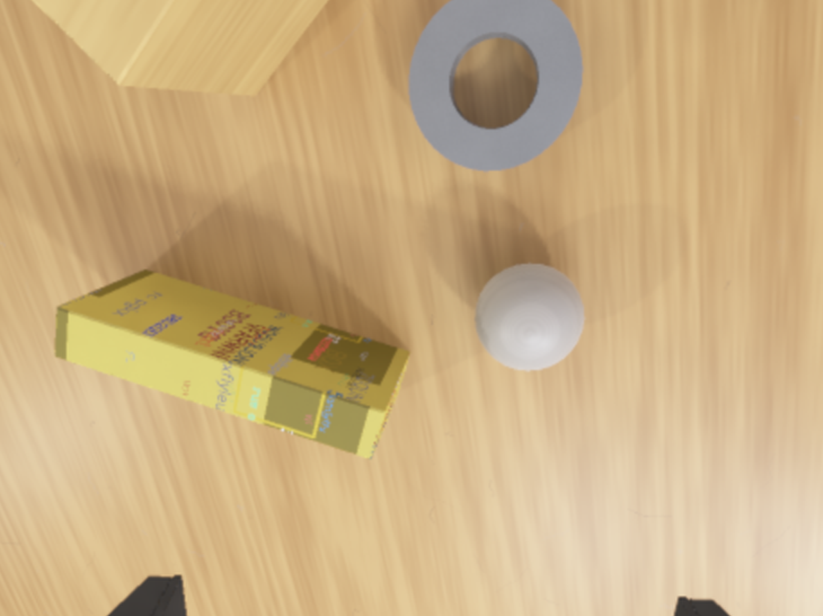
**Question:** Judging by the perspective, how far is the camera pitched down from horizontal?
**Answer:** About 72°.

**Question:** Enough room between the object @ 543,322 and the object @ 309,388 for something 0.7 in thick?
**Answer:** Yes.

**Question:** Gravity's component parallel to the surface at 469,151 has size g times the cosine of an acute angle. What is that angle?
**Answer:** About 90°.

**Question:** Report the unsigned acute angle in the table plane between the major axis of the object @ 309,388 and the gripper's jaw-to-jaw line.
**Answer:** About 13°.

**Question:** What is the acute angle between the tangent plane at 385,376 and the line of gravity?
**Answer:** About 0°.

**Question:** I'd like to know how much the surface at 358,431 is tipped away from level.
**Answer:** About 0°.

